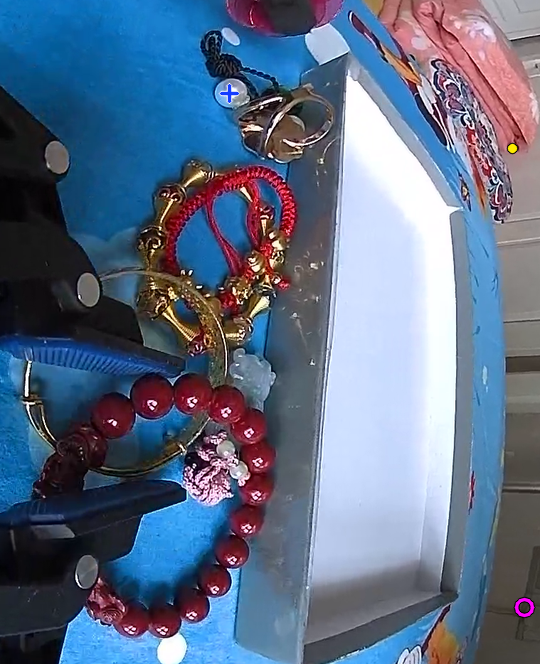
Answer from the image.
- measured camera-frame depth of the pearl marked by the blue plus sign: 7 inches
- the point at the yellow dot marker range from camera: 43 inches
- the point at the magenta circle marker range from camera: 22 inches
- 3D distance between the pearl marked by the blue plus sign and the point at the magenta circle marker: 33 inches
